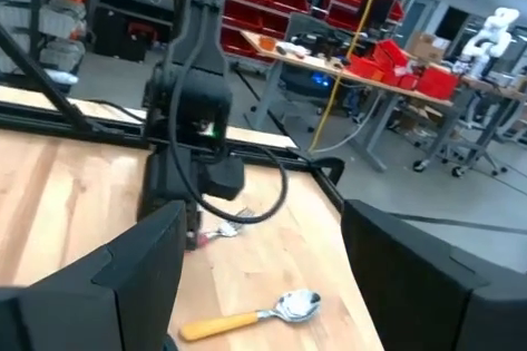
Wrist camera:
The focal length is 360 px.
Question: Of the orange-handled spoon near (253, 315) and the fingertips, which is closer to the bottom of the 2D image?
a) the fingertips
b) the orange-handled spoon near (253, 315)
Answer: b) the orange-handled spoon near (253, 315)

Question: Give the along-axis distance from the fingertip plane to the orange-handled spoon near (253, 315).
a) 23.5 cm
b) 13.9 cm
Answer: a) 23.5 cm

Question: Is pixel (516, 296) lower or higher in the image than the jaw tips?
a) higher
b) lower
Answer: b) lower

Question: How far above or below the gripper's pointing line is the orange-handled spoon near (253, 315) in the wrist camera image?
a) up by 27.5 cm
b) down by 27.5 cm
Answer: b) down by 27.5 cm

